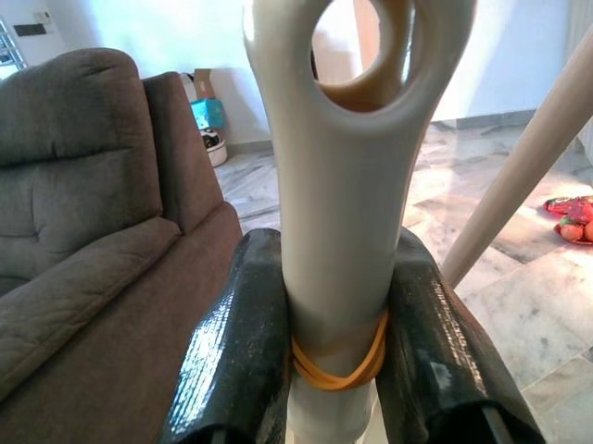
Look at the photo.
Looking through the camera, the spot at x=503, y=255 is about 130.1 centimetres away.
Comparing how far the spot at x=76, y=129 and the spot at x=305, y=55 are from the camera, the farther is the spot at x=76, y=129.
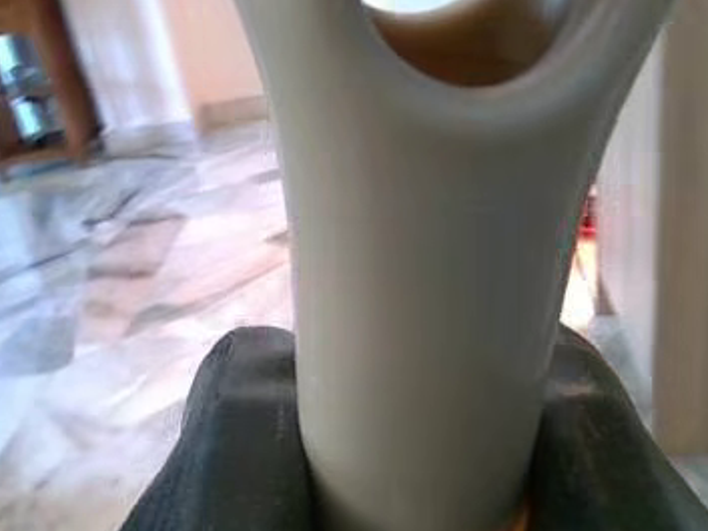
Looking through the camera, the spot at x=416, y=445 is about 6.2 centimetres away.
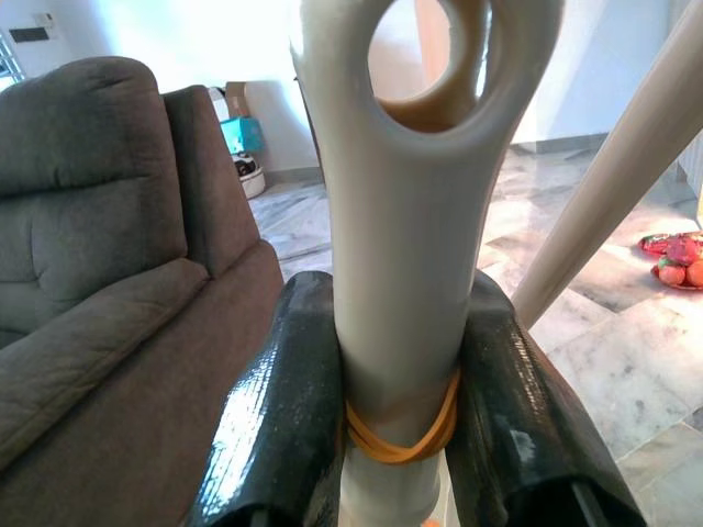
Looking through the camera, the brush handle @ x=406, y=275 is about 6.0 centimetres away.
